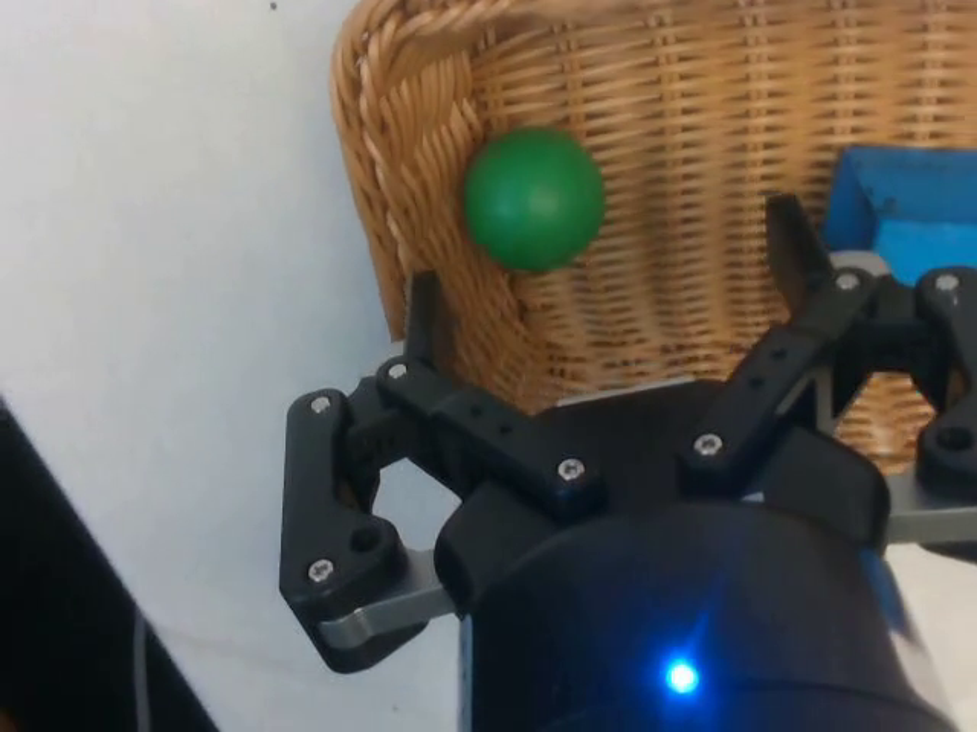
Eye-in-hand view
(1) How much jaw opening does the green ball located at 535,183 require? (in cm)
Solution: 4.3 cm
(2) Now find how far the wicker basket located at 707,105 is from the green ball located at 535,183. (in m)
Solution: 0.062 m
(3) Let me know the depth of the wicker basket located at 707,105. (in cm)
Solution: 29.0 cm
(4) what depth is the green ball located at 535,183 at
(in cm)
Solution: 27.7 cm
